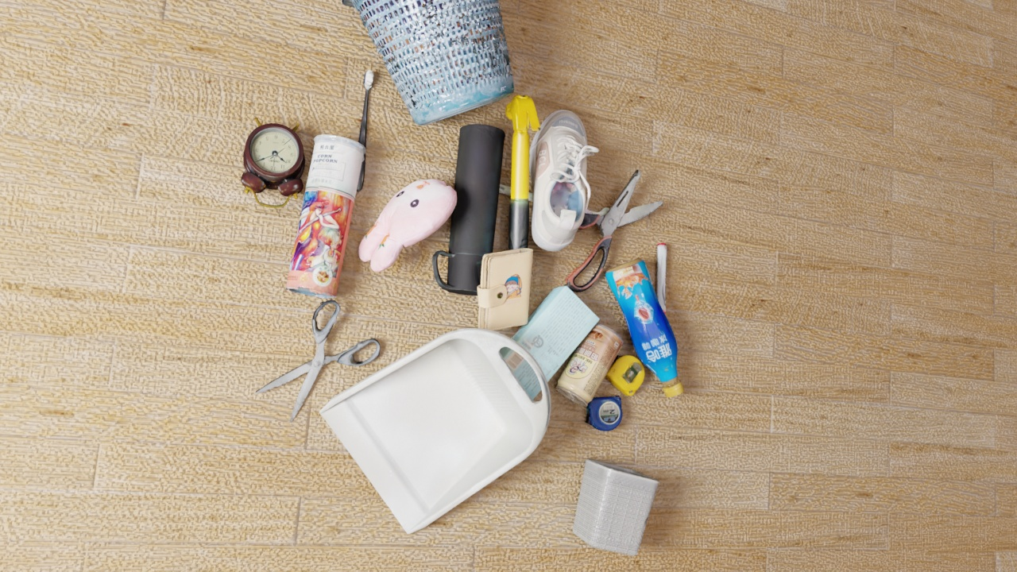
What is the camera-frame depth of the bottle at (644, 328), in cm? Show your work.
Edge pixels: (623, 265), (676, 396)
True span across the view: about 21.8 cm
Span in pixels = sqrt((676 - 623)^2 + (396 - 265)^2) = 141 px
Focal length: about 730 px
Distance from the camera = focal length * true span / span in pixels = 730 * 21.8 / 141 = 112.9 cm
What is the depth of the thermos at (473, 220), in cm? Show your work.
Edge pixels: (490, 125), (454, 293)
True span across the view: about 24.8 cm
Span in pixels = sqrt((490 - 454)^2 + (293 - 125)^2) = 172 px
Distance from the camera = focal length * true span / span in pixels = 730 * 24.8 / 172 = 105.3 cm
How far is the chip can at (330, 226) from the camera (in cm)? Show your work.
Edge pixels: (340, 136), (310, 294)
True span across the view: about 22.1 cm
Span in pixels = sqrt((340 - 310)^2 + (294 - 136)^2) = 161 px
Distance from the camera = focal length * true span / span in pixels = 730 * 22.1 / 161 = 100.2 cm
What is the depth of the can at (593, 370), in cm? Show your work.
Edge pixels: (610, 328), (569, 399)
True span across the view: about 12.4 cm
Span in pixels = sqrt((610 - 569)^2 + (399 - 328)^2) = 82 px
Distance from the camera = focal length * true span / span in pixels = 730 * 12.4 / 82 = 110.4 cm
